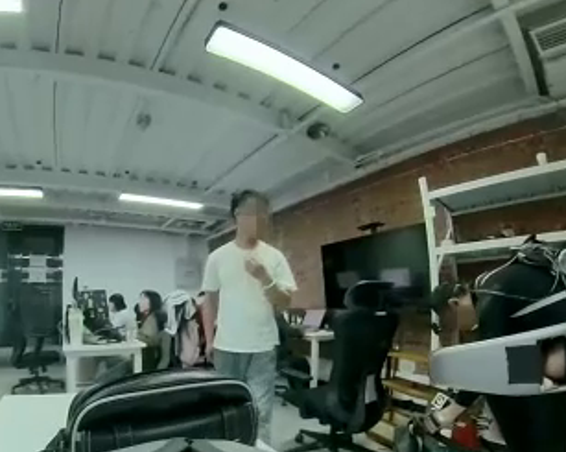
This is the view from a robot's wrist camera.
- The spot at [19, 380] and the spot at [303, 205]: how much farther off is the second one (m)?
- About 2.28 m.
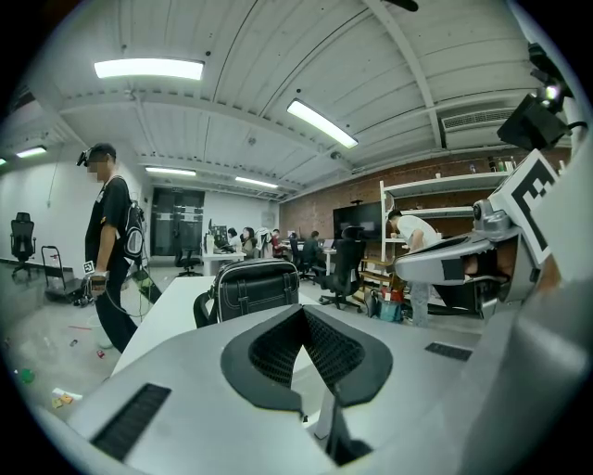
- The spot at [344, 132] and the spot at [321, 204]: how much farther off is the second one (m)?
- About 2.47 m.
